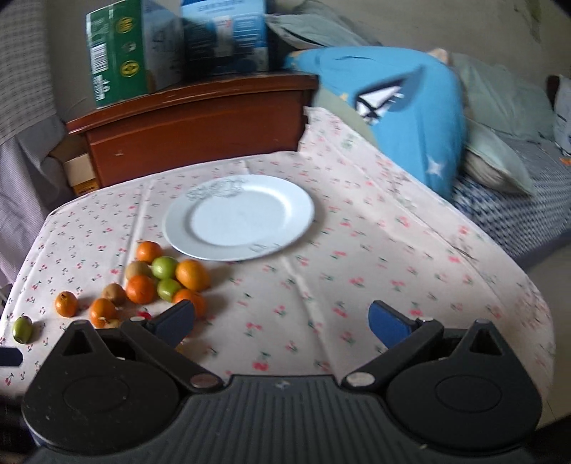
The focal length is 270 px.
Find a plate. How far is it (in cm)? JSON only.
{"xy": [239, 216], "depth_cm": 36.0}
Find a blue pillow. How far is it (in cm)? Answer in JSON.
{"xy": [403, 114], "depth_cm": 25.1}
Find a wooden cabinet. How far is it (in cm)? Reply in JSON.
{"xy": [193, 125], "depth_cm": 44.0}
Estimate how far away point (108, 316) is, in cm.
20.9
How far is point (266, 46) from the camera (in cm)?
51.9
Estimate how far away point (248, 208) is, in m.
0.372
